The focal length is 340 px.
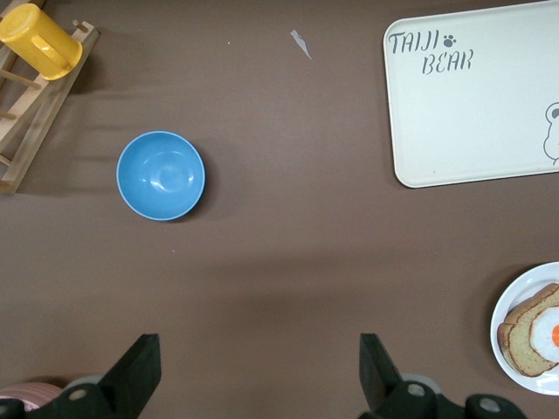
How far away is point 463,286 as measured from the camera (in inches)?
22.34

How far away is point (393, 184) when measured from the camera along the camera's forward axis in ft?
1.825

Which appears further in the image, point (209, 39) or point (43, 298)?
point (43, 298)

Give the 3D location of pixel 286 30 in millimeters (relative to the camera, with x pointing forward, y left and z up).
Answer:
(541, -6, 296)

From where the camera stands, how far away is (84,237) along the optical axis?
57.2cm

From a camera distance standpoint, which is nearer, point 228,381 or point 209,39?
point 209,39

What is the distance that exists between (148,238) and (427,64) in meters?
0.541

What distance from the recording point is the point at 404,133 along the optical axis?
0.549 m

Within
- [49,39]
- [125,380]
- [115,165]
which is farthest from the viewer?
[115,165]

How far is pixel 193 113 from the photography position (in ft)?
1.815

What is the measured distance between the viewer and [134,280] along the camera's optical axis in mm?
576

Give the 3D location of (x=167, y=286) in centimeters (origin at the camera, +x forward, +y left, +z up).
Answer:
(57.6, 19.6, -12.5)

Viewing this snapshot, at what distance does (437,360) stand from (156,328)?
1.596 ft

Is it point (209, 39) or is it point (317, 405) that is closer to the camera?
point (209, 39)

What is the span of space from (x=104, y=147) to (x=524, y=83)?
69.4cm

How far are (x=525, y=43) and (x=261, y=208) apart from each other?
0.497 meters

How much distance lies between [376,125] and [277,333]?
1.265 ft

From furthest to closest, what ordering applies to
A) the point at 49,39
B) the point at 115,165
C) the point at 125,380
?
the point at 115,165
the point at 49,39
the point at 125,380

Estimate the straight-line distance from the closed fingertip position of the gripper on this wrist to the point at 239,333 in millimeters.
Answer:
443

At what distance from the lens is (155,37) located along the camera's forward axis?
21.48 inches

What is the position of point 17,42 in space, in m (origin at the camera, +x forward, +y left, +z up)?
(0.461, 0.363, 0.234)

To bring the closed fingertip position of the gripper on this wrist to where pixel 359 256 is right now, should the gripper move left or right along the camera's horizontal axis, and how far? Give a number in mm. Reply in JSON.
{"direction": "right", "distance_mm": 139}

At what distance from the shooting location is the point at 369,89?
21.50 inches

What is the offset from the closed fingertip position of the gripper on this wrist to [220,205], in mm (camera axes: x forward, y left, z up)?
(399, 92, 75)

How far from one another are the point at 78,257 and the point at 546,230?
791 mm

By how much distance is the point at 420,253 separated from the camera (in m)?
0.564

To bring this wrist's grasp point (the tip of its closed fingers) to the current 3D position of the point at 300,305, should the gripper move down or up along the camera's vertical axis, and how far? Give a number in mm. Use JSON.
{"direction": "down", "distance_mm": 93}
